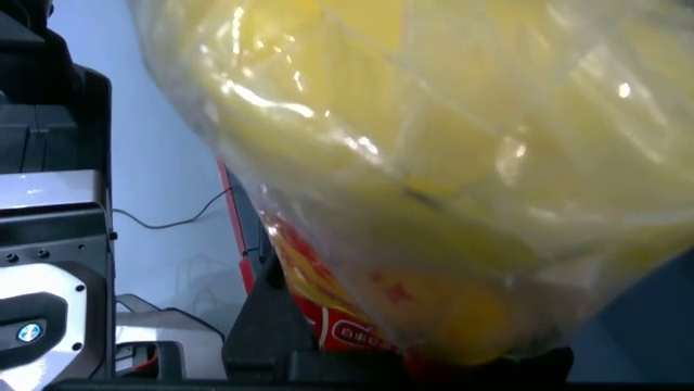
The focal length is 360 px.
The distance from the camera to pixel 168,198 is 1.24 m.
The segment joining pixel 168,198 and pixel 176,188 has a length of 0.04 m.
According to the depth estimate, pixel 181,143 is 1.36 m from the camera.
